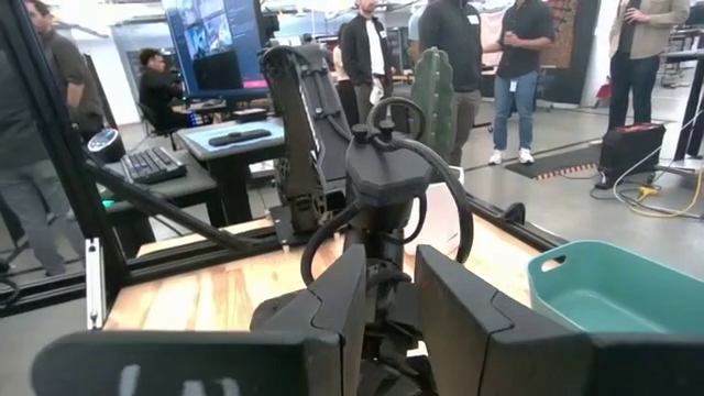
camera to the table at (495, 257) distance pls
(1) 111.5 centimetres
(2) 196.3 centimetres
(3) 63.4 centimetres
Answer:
3
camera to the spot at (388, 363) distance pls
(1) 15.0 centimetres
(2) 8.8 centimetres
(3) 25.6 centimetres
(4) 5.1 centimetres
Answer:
3
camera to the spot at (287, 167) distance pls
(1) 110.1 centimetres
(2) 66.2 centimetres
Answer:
2
